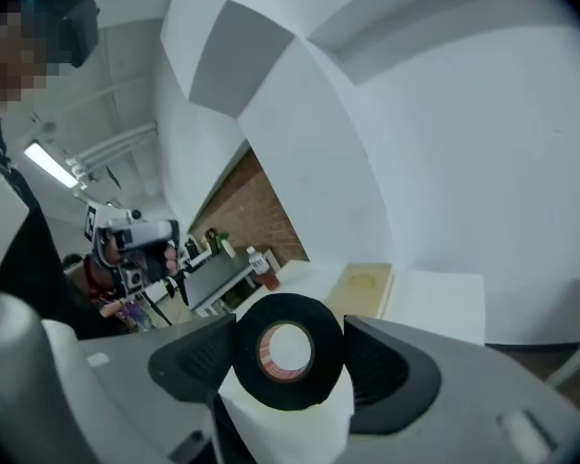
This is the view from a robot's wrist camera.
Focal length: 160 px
- closest to cam between the point at x=161, y=229 and the point at x=238, y=348?
= point at x=238, y=348
- Checking: how far is the point at x=300, y=333 from the white table at x=436, y=298? In centimeters, please. Number only.
= 35.8
- depth of the white table at x=436, y=298
In centimeters, please. Number only.
= 27.2
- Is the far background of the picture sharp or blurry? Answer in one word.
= Blurry
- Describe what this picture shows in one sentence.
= A wide-angle, tilted view shows a black gripper holding a roll of black tape in a room with pale walls, with a yellowish box-like object, a bottle and other robotic equipment in the background.
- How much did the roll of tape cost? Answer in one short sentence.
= The photo can't show what the tape cost.
